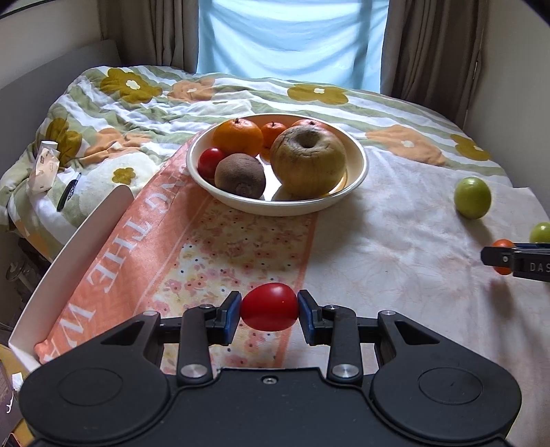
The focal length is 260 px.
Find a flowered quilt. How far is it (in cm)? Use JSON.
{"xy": [117, 123], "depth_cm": 79.5}
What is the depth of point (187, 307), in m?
0.18
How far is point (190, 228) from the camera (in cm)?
23.5
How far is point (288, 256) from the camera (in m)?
0.21
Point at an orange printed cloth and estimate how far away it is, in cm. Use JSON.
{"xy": [394, 246], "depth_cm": 22.2}
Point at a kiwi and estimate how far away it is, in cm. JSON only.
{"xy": [239, 174], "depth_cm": 22.0}
